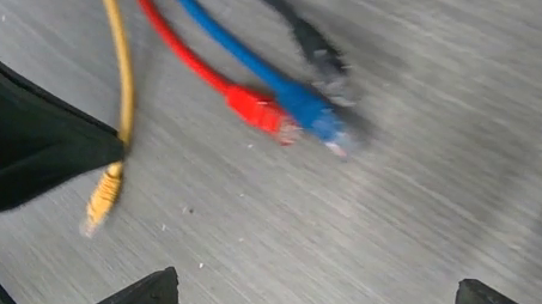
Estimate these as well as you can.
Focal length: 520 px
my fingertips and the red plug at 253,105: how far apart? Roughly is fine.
12 cm
